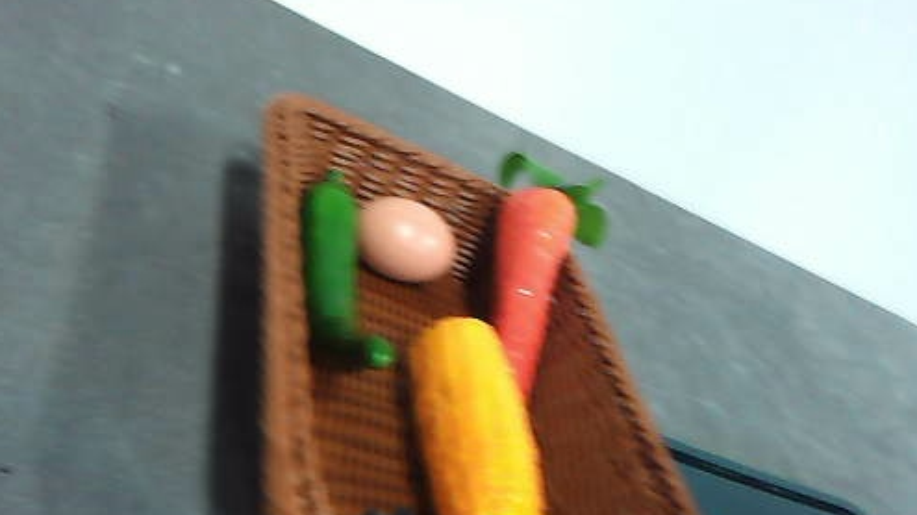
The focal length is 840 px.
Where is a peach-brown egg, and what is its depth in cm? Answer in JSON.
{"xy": [406, 239], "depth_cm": 44.4}
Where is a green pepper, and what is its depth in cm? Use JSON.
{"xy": [332, 265], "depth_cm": 39.7}
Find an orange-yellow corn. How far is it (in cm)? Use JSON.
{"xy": [477, 443], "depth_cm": 33.4}
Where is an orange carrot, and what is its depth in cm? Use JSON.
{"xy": [532, 275], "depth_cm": 45.2}
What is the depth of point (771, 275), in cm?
91.9
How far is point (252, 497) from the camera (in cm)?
32.9
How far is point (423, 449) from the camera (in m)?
0.36
